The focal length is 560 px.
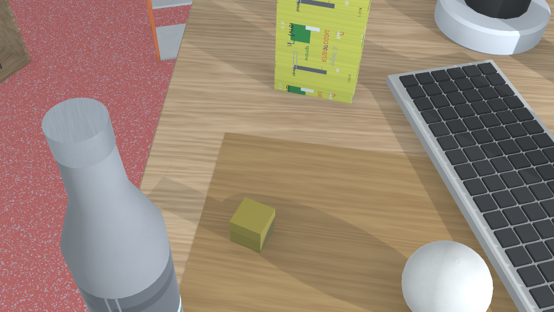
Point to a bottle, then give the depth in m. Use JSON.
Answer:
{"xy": [108, 217], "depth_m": 0.293}

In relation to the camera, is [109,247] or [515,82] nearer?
[109,247]

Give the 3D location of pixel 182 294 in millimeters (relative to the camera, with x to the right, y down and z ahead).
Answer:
(-76, 112, 456)

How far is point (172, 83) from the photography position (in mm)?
627

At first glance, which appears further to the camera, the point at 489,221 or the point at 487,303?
the point at 489,221

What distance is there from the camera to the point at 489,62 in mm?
645

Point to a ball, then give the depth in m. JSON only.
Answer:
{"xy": [446, 279], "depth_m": 0.401}

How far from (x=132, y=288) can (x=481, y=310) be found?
0.247 metres

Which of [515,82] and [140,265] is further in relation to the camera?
[515,82]

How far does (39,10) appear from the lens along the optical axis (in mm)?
1875

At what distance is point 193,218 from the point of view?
506 millimetres

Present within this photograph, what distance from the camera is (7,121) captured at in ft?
5.016

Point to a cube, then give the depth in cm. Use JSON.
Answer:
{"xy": [252, 225], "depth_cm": 46.8}

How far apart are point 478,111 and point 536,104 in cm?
8.4

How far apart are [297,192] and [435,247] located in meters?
0.151

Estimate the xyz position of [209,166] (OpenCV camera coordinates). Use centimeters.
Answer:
(-6.6, 1.0, 54.8)

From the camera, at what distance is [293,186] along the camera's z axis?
1.751 ft

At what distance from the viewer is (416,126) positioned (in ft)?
1.895

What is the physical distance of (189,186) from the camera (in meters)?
0.531

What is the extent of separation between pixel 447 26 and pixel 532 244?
0.312m
